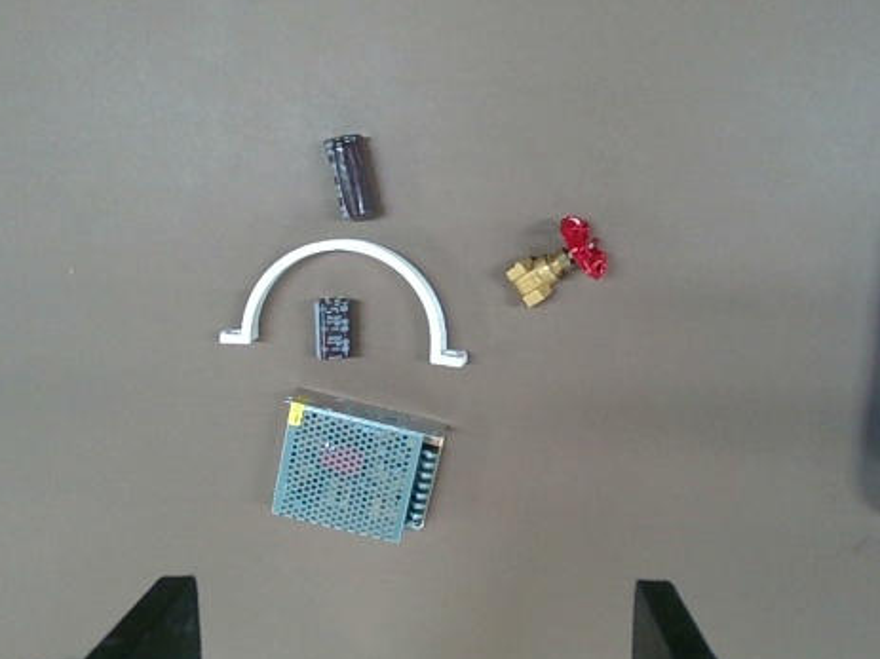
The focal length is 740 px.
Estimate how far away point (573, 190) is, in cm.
57.6
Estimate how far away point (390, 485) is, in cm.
60.0
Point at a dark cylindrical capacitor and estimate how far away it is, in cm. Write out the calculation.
Pixel: (348, 152)
Edge pixels: (344, 135), (360, 219)
Span in the image = √((360 - 344)² + (219 - 135)²) = 86 px
Actual span ≈ 6.4 cm
Distance = focal length × actual span / span in the image = 740 × 6.4 / 86 = 55.1 cm
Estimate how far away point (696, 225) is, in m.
0.576
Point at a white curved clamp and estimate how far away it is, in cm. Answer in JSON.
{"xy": [238, 335], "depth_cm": 59.0}
